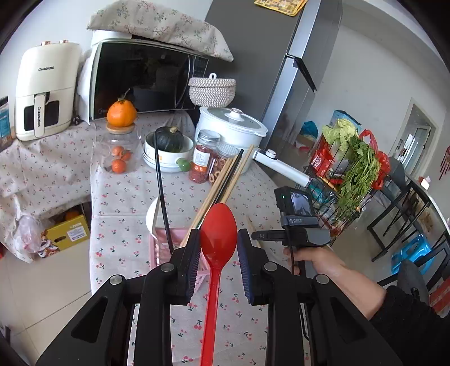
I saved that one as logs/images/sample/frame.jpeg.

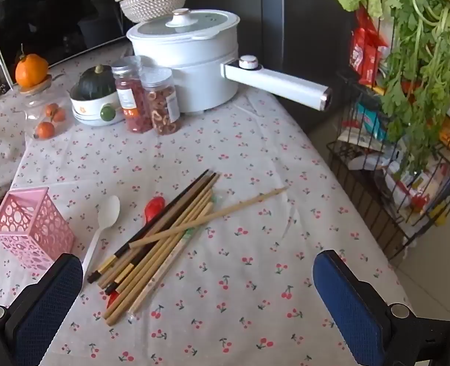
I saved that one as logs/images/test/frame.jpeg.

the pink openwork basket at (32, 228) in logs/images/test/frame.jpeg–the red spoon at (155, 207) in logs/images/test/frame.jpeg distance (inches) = 7.2
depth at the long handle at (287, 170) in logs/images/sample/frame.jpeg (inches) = 21.1
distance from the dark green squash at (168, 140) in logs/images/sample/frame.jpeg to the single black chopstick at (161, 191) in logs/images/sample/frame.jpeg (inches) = 11.4
